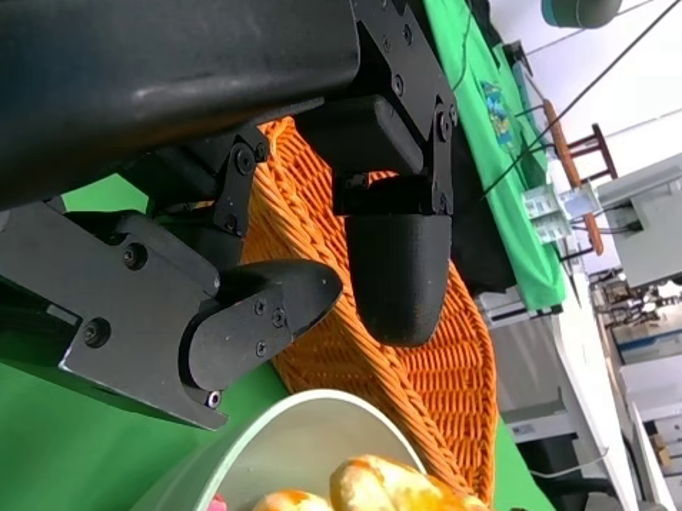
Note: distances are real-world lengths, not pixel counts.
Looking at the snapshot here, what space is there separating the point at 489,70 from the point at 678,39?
43.04 inches

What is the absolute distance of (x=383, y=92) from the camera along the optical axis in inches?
5.30

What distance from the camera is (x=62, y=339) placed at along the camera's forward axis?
0.092 meters

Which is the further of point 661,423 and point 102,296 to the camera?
point 661,423

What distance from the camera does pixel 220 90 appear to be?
0.078 m

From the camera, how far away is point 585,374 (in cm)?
127.3

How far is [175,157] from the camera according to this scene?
129 millimetres

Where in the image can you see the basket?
(405,366)

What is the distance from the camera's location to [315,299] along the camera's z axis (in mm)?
155

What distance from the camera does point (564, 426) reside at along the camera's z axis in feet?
4.082

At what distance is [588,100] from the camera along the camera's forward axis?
186.9 cm

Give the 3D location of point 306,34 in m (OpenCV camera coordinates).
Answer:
(-0.006, -0.036, 0.090)

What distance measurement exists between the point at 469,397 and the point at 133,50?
43.6cm

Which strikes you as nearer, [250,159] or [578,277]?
[250,159]

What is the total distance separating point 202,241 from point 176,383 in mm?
37

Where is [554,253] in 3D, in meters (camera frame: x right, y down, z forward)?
(0.412, -0.004, 1.061)

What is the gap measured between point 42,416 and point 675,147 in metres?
2.163
